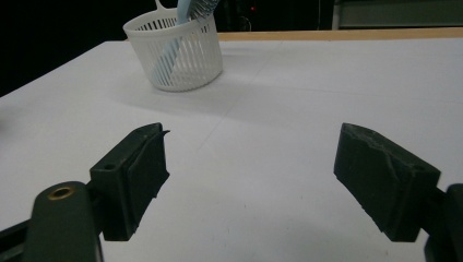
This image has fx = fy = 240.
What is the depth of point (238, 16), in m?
1.894
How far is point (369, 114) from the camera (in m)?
0.242
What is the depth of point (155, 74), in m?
0.343
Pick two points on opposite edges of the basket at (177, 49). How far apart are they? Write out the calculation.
True size ≈ 11.7 cm
Edges: (141, 62), (214, 25)
Apparent size = √((214 - 141)² + (62 - 25)²) = 82 px
